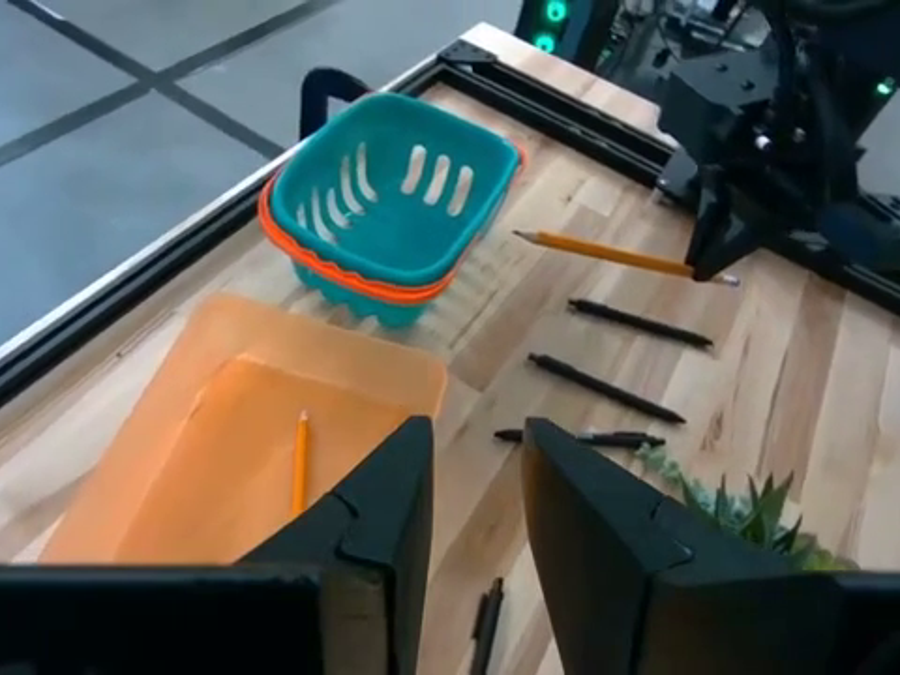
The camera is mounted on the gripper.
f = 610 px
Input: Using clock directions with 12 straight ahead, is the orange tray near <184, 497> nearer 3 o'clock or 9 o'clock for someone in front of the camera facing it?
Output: 3 o'clock
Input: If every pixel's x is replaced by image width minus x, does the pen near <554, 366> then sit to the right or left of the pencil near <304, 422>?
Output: left
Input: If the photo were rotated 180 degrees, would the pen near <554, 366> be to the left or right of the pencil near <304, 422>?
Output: left
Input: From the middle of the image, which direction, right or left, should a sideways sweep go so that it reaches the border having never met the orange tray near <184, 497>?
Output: right
